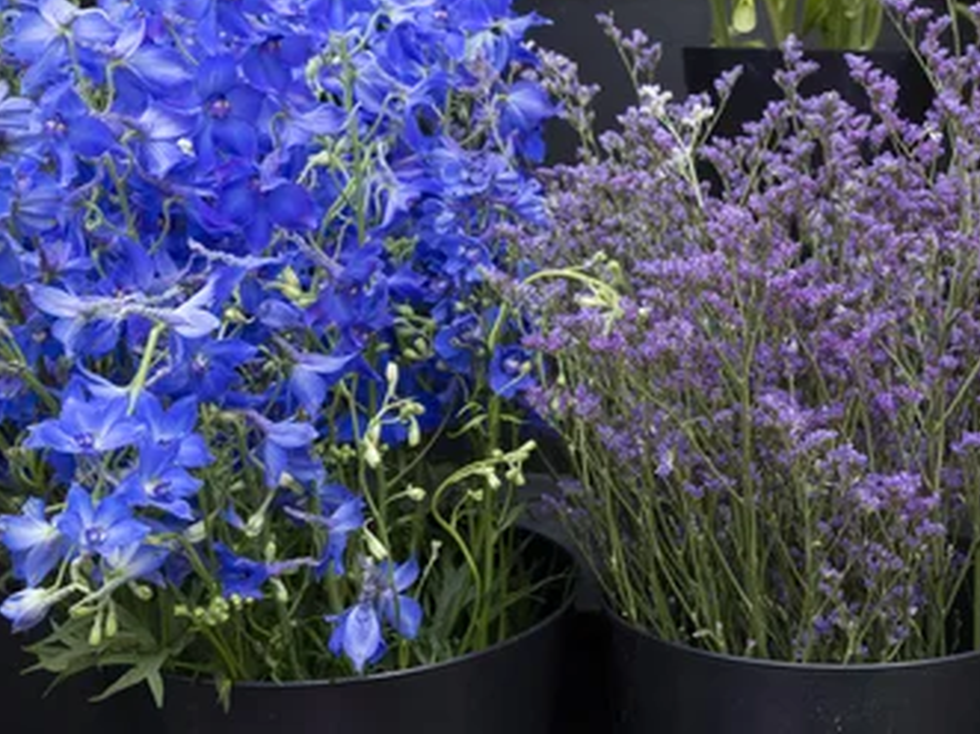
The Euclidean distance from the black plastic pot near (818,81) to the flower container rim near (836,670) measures 0.58 m.
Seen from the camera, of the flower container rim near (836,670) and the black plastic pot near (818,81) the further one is the black plastic pot.
